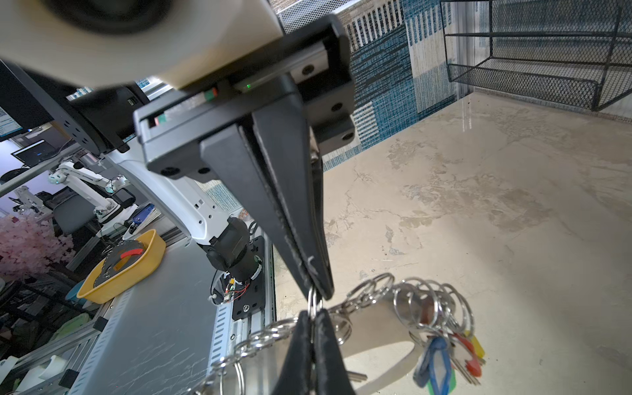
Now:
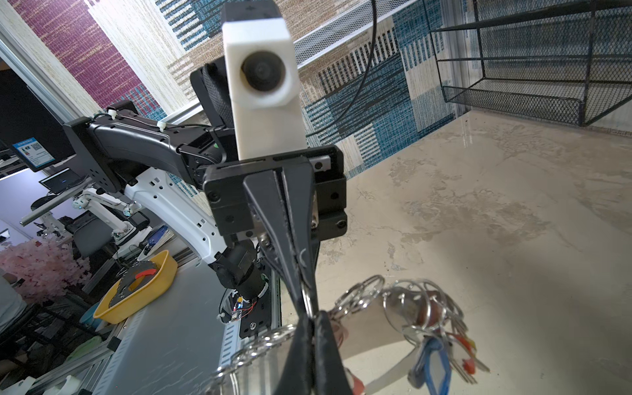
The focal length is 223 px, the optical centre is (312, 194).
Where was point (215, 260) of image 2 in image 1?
[208, 244]
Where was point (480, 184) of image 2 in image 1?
[482, 169]
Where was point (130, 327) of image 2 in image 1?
[117, 307]
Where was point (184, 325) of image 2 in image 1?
[174, 306]
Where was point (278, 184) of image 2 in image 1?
moved
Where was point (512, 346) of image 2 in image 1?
[511, 332]
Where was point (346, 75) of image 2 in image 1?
hidden
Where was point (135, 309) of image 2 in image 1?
[122, 289]
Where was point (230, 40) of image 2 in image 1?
moved
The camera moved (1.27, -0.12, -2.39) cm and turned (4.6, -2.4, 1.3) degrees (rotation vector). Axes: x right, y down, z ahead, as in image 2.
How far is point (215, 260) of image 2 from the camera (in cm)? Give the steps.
Match in image 1: (208, 244)
Lens distortion: small
Without the rotation = (208, 244) rotated by (-4.6, 2.4, -1.3) degrees = (218, 264)
Parallax in y = 264 − 260 = 4 px, too small to triangulate
Depth by eye ≈ 43.6 cm
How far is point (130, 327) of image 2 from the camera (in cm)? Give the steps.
Match in image 1: (117, 307)
Lens distortion: small, but non-square pixels can throw off triangulation
Depth by eye ≈ 67.5 cm
